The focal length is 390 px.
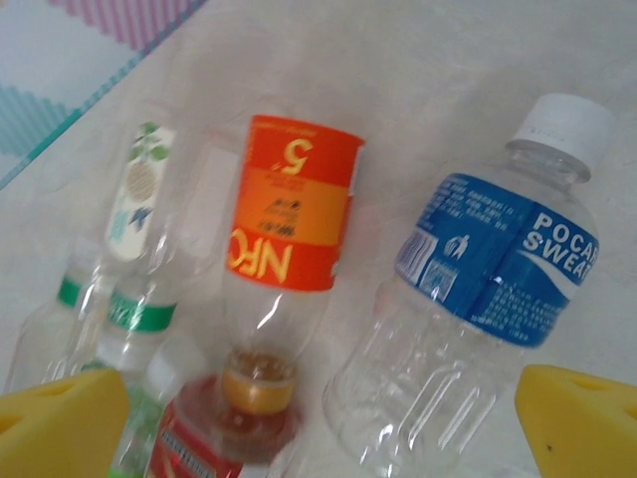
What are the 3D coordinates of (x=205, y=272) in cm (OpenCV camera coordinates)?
(-7.4, 2.2, 26.8)

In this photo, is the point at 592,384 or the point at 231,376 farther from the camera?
the point at 231,376

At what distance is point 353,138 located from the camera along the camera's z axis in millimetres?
178

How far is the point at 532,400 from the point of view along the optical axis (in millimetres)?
87

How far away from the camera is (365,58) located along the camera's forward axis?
0.222 m

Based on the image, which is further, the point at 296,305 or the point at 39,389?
the point at 296,305

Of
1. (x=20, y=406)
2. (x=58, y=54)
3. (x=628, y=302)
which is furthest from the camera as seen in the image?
(x=58, y=54)

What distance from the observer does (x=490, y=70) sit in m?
0.193

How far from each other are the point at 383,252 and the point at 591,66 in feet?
0.419

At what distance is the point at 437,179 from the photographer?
203mm

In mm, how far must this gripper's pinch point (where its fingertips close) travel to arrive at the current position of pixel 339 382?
135

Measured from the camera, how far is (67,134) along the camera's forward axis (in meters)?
0.341

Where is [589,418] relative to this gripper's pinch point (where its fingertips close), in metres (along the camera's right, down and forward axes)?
(0.048, -0.003, -0.023)

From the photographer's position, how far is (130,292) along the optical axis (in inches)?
9.10

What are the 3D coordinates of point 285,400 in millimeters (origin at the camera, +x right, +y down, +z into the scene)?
(-15, 85, 207)

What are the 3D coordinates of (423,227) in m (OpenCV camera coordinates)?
(0.043, -0.005, 0.155)

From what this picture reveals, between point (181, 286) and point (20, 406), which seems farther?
point (181, 286)

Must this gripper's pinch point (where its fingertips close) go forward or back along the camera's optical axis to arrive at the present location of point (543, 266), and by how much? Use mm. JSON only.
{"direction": "forward", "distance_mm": 36}

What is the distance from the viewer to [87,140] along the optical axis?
12.94 inches

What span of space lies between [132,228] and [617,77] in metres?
0.247

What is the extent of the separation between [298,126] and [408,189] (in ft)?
0.241

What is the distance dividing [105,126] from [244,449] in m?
0.273

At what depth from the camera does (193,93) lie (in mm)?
278

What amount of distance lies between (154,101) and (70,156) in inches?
4.21

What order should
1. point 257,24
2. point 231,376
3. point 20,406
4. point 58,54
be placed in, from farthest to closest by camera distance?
point 58,54, point 257,24, point 231,376, point 20,406

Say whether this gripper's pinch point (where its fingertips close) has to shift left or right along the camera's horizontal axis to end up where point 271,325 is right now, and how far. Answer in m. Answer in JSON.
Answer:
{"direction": "left", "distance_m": 0.022}

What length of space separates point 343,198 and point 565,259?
3.62 inches
